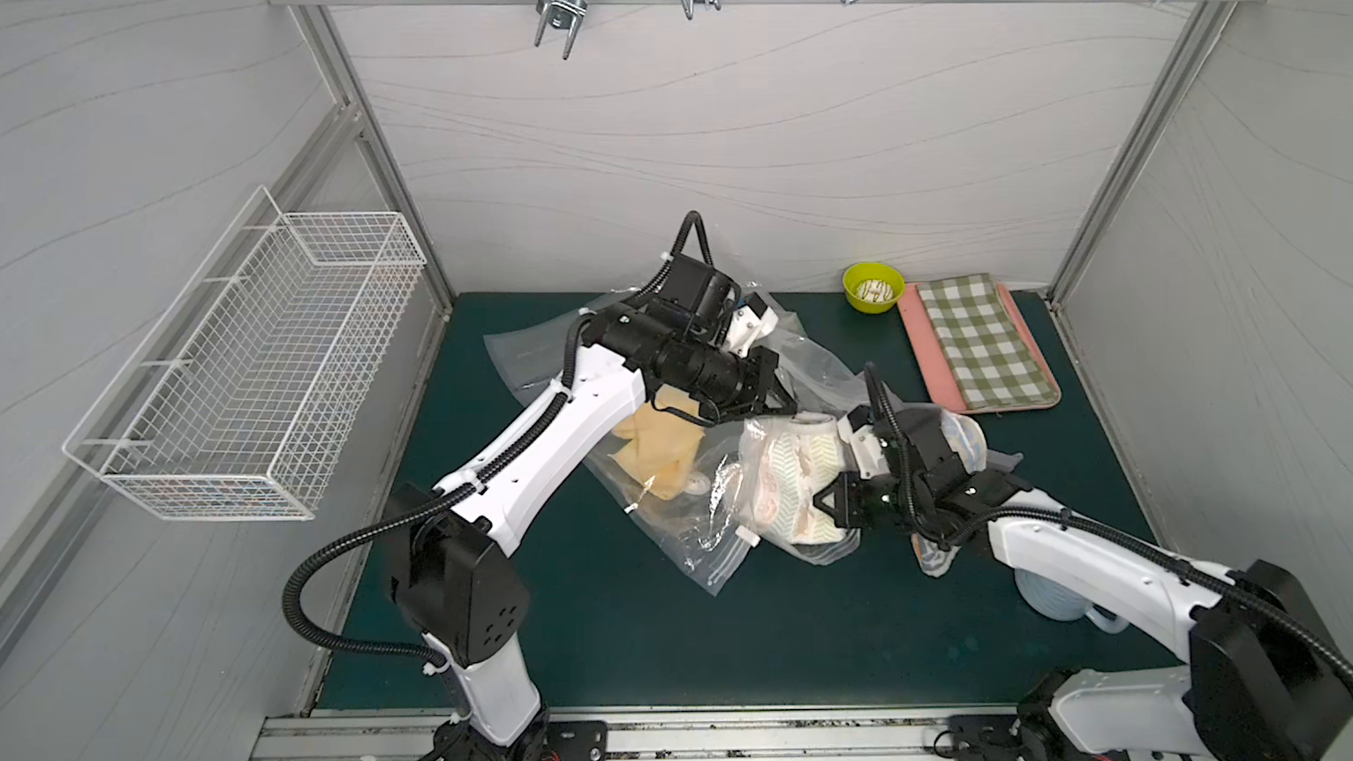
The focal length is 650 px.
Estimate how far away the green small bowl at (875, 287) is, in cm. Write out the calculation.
True size ≈ 12.0 cm
Endpoints: (842, 287), (908, 287)
Size in pixels = 908 − 842 = 66 px
Depth = focal length × true size / size in pixels = 650 × 12.0 / 66 = 118.2 cm
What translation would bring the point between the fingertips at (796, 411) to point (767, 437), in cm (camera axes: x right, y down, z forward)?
-3.7, 2.5, -4.0
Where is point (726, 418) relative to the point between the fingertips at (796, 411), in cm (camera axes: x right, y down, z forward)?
-8.2, 0.4, -4.2
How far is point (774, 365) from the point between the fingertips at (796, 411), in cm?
9.6
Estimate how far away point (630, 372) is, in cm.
54.4
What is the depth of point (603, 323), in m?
0.581
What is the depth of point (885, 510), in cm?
73.1
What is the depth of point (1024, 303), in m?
1.246
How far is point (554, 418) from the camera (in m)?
0.504
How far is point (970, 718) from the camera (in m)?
0.780
